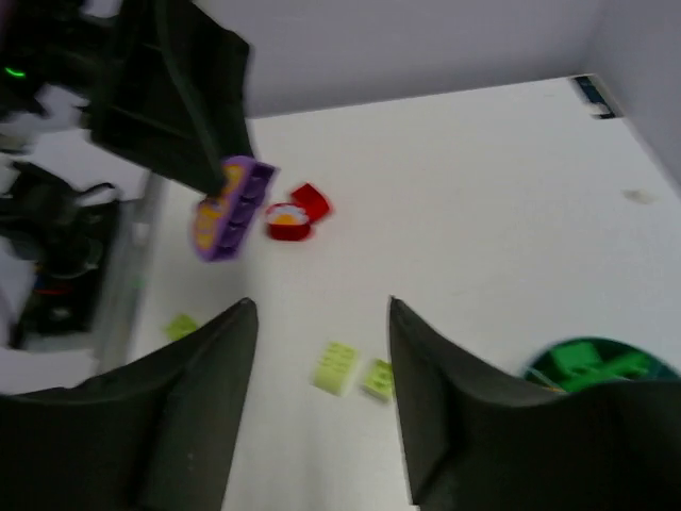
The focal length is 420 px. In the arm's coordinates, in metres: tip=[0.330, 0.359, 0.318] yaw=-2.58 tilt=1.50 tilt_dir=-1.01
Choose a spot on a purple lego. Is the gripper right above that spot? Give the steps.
Purple lego: at (223, 220)
Where the gripper would land: (343, 459)
Error right in the picture ≈ -0.058 m
Error up in the picture ≈ 0.074 m
Picture right, in the arm's axes = (cos(yaw), sin(yaw)) = (cos(-2.58), sin(-2.58)) = (-0.846, -0.533)
Picture up, in the arm's axes = (-sin(yaw), cos(yaw)) = (0.533, -0.846)
Move = error right × picture right + error up × picture up = -0.058 × (-0.846, -0.533) + 0.074 × (0.533, -0.846) = (0.089, -0.032) m
Goal = tip + move = (0.330, 0.359) + (0.089, -0.032) = (0.419, 0.327) m
Length of the move = √(0.089² + (-0.032)²) = 0.095 m
Lined up (within 0.02 m)? 0.095 ≥ 0.02, so no
